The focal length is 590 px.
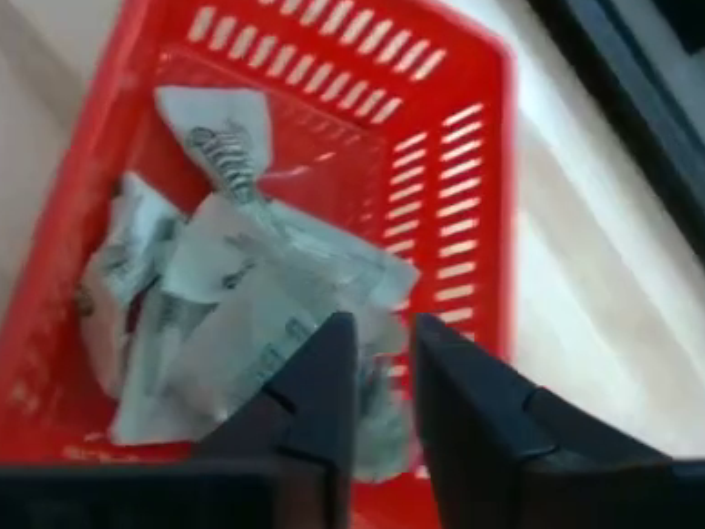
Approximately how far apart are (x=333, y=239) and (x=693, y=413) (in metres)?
0.20

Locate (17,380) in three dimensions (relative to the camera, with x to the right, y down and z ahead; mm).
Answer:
(-61, 21, 107)

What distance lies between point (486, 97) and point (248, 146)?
0.08 meters

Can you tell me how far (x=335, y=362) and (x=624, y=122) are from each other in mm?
277

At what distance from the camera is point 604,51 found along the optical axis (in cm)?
29.7

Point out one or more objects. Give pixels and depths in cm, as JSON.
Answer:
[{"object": "red slotted basket", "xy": [306, 157], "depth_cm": 20.5}]

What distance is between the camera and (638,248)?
29.1 cm

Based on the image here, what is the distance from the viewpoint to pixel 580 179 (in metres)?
0.28

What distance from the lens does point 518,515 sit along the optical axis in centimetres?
6.5

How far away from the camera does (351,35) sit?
7.34 inches

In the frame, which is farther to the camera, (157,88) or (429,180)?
(429,180)

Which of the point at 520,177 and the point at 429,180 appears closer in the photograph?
the point at 429,180

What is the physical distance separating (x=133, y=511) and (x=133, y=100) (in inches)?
5.46

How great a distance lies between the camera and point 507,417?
71 millimetres

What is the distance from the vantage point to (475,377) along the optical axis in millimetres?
82

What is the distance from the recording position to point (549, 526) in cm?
5.8

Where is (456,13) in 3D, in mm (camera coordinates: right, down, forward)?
(32, -78, 181)

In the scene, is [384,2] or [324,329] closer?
[324,329]
